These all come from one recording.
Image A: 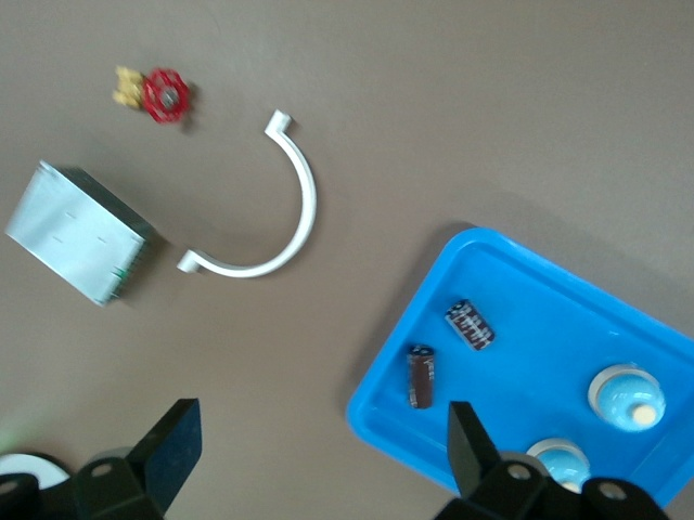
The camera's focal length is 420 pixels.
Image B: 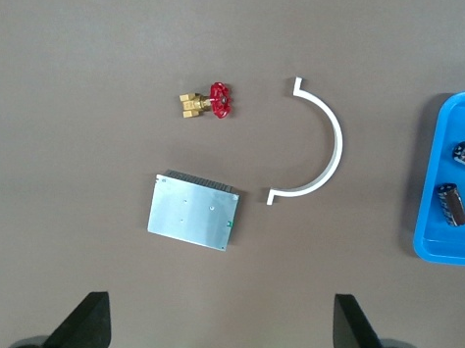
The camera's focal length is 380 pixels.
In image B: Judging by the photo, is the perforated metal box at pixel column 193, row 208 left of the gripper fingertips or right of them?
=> Left
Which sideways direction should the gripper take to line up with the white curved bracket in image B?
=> Right
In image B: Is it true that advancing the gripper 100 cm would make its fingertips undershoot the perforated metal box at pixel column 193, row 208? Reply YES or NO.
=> NO
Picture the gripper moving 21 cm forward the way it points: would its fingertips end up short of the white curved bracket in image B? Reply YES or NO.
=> YES
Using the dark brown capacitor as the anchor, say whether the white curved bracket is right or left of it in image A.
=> Left
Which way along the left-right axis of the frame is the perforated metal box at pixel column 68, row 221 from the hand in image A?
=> Left
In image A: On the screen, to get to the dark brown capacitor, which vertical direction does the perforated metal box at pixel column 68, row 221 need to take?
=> Down
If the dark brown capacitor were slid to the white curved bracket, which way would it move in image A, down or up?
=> Up
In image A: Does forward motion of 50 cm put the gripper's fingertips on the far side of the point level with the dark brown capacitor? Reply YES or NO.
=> YES
